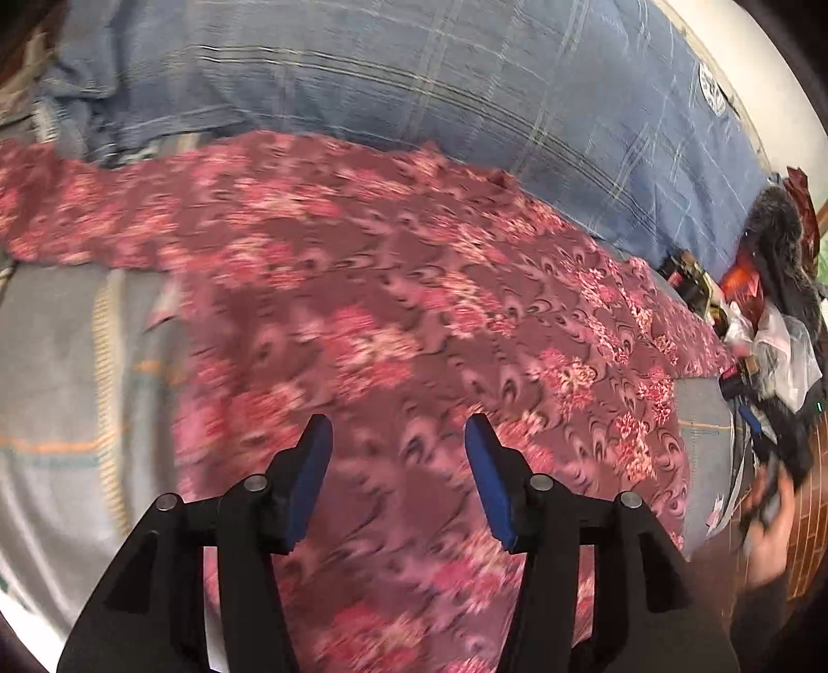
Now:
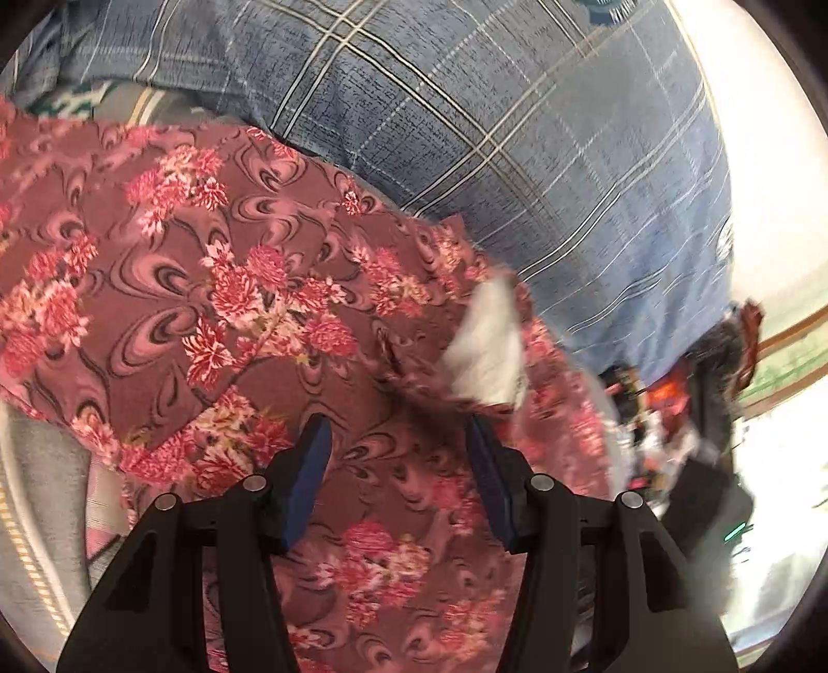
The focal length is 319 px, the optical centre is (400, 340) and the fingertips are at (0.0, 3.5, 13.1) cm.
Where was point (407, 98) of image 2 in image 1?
[350, 78]
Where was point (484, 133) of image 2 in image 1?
[414, 76]
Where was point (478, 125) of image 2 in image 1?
[406, 73]
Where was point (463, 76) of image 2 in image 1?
[379, 47]
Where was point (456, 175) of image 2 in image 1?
[413, 113]
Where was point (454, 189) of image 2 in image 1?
[417, 123]
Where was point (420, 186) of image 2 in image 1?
[393, 132]
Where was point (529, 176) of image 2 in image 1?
[469, 92]
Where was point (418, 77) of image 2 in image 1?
[349, 62]
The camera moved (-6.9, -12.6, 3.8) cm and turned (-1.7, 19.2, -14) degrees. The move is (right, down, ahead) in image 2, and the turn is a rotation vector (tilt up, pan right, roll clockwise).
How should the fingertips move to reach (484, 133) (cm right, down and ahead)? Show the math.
In image 1: (414, 76)
Lens distortion: too large to triangulate
Estimated depth ≈ 22.1 cm
Right of the camera ≈ 7.1 cm
Down from the camera ≈ -17.5 cm
Offset = (right, down, depth) - fingertips = (7.1, -17.5, 22.1) - (0.0, 3.5, 13.1) = (7.1, -21.0, 9.0) cm
If I closed now, would that point be between the fingertips? no
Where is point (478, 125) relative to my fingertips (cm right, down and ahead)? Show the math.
In image 1: (406, 73)
Lens distortion: too large to triangulate
Estimated depth ≈ 21.5 cm
Right of the camera ≈ 6.5 cm
Down from the camera ≈ -17.9 cm
Offset = (right, down, depth) - fingertips = (6.5, -17.9, 21.5) - (0.0, 3.5, 13.1) = (6.5, -21.4, 8.4) cm
If I closed now, would that point be between the fingertips? no
